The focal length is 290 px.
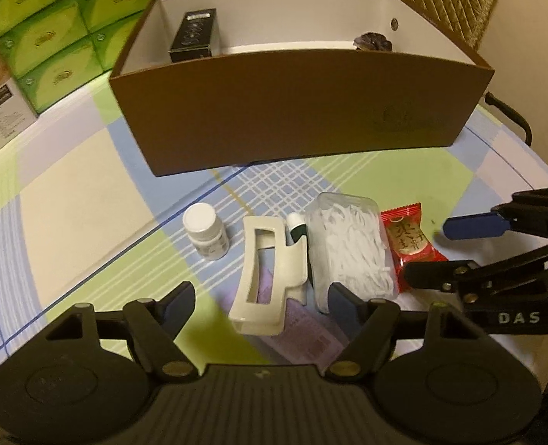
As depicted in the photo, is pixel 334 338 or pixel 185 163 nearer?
pixel 334 338

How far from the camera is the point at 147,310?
0.297 feet

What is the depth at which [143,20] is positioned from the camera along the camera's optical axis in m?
0.23

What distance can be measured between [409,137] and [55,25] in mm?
480

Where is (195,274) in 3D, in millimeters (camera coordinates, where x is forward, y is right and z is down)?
(217, -62, 41)

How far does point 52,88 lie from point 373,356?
0.50 m

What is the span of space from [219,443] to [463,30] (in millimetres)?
896

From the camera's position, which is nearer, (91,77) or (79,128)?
(79,128)

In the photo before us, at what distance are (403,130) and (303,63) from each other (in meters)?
0.13

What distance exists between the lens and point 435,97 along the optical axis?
0.21 meters

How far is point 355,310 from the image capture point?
0.11m

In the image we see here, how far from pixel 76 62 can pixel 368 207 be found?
1.472 ft

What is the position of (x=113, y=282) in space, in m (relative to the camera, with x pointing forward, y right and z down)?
(0.211, -0.135, 0.051)

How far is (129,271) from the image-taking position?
0.22m

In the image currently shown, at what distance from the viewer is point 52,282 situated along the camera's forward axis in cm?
20.5

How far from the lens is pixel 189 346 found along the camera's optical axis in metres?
0.19

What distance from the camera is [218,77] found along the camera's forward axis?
176 mm

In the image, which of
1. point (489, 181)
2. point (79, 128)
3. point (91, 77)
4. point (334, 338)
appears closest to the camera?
point (334, 338)

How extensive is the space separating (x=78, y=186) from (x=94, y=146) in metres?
0.06

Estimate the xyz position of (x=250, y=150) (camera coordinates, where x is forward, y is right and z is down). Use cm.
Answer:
(25.2, -2.1, -6.5)

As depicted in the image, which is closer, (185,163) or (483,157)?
(185,163)

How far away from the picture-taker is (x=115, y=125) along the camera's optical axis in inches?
11.74

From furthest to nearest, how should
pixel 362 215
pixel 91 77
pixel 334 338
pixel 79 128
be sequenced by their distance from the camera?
pixel 91 77 → pixel 79 128 → pixel 362 215 → pixel 334 338
